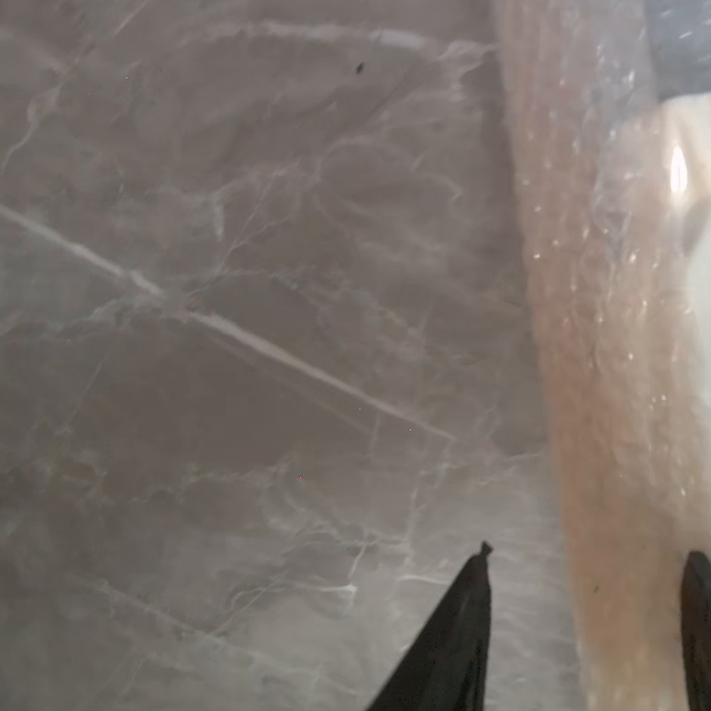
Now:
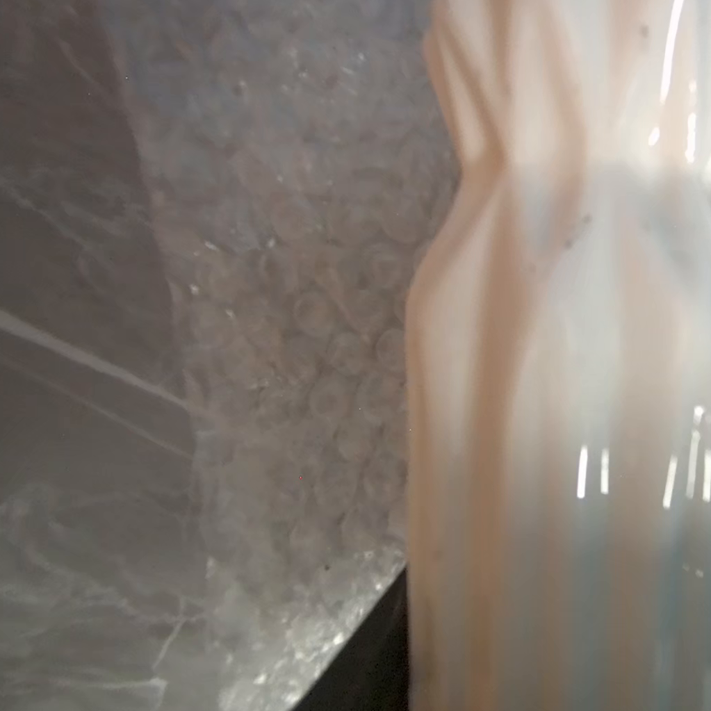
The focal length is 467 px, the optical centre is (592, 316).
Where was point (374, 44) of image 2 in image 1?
[470, 170]
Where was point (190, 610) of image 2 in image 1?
[370, 537]
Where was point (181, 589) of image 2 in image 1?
[365, 522]
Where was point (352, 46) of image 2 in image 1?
[459, 174]
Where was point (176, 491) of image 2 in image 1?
[363, 455]
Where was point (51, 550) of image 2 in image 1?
[297, 495]
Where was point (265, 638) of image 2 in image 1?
[413, 558]
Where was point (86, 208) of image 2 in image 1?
[322, 286]
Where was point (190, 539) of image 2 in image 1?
[370, 488]
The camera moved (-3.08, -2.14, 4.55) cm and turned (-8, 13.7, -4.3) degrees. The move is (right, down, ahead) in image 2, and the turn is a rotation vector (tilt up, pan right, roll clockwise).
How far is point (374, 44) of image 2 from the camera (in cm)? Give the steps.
Same point in image 1: (470, 170)
Lens distortion: small, but non-square pixels can throw off triangulation
Depth by eye ≈ 10.5 cm
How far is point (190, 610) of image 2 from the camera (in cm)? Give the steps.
Same point in image 1: (370, 537)
Lens distortion: small, but non-square pixels can throw off triangulation
Depth by eye ≈ 11.5 cm
